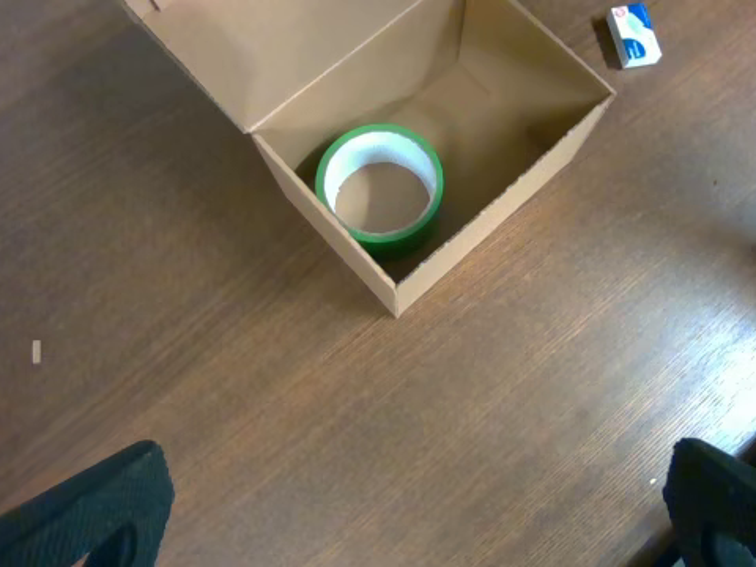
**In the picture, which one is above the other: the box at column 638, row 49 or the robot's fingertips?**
the box at column 638, row 49

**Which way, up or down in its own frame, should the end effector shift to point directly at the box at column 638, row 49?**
up

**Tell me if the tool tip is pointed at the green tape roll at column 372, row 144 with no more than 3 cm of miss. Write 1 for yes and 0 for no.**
0

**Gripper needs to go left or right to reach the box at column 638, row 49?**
right

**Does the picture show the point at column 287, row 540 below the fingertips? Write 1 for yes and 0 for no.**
1

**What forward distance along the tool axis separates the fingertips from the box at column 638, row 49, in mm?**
405

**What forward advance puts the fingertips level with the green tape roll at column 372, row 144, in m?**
0.325

